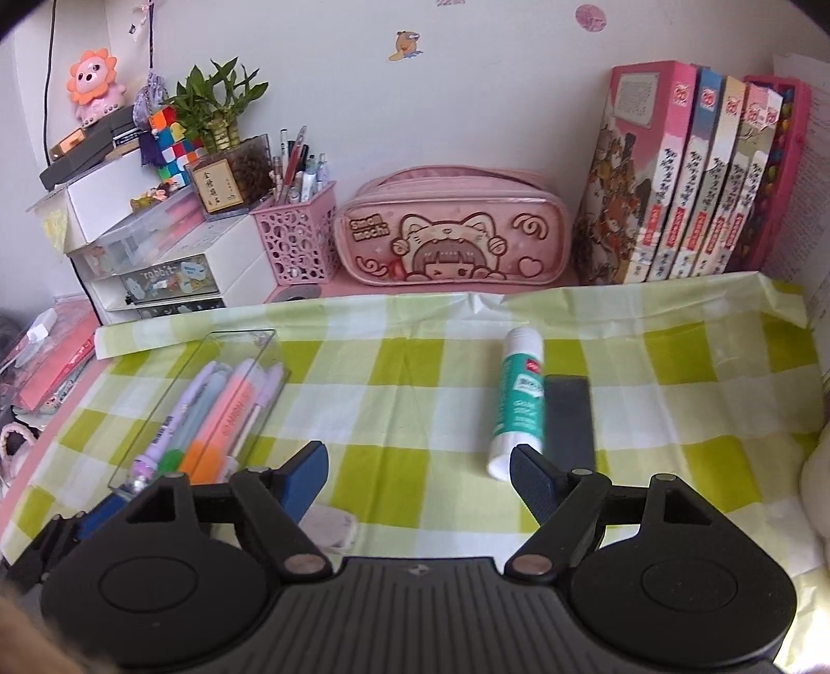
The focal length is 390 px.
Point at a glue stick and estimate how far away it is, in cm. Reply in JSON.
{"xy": [520, 415], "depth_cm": 21.8}
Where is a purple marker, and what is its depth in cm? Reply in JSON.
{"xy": [145, 464], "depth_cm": 20.3}
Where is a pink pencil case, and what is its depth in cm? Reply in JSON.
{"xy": [428, 223], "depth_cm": 33.5}
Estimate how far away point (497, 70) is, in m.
0.301
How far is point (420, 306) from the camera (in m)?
0.339
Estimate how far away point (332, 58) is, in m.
0.309
